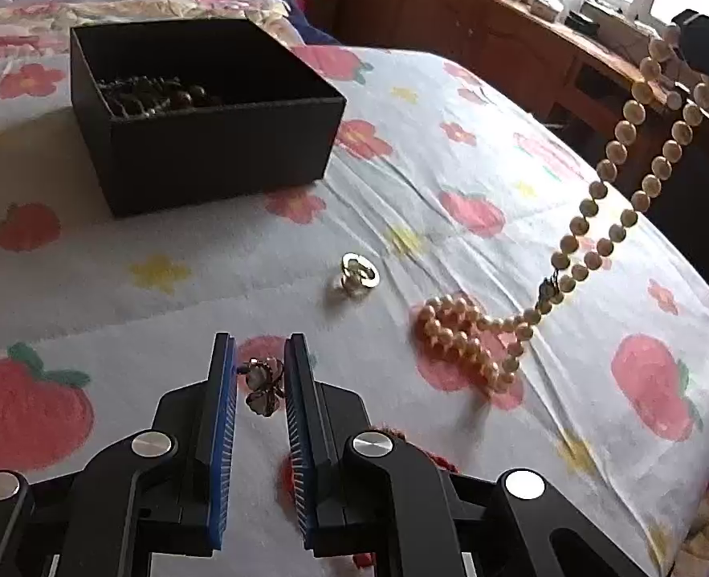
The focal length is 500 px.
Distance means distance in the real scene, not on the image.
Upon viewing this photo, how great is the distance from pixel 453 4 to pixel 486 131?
1303mm

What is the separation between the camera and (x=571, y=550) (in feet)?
0.21

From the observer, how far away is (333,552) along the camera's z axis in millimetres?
73

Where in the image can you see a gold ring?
(358,276)

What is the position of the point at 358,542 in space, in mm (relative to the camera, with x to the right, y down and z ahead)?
(2, 41, 73)

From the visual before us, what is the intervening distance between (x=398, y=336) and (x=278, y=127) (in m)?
0.12

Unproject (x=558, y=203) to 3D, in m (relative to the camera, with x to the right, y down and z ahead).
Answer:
(0.166, -0.062, 0.369)

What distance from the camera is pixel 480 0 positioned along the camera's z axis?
1351mm

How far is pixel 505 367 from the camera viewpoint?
227 millimetres

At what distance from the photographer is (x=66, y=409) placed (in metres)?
0.15

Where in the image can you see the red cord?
[442,462]

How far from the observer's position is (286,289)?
0.23 meters

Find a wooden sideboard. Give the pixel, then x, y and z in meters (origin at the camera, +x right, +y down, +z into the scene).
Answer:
(502, 31), at (0.492, -0.766, 1.341)

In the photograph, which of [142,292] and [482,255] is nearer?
[142,292]

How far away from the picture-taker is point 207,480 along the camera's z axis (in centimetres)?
7.3

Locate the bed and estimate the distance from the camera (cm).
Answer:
(101, 376), 16.5 cm

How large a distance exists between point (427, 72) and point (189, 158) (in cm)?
35.2

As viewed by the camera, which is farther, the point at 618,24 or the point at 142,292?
the point at 618,24

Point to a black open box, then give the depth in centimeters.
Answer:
(209,114), 20.5 centimeters

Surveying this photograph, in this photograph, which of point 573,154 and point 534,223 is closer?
point 534,223

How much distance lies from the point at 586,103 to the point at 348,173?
122.9cm

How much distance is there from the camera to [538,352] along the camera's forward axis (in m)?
0.25
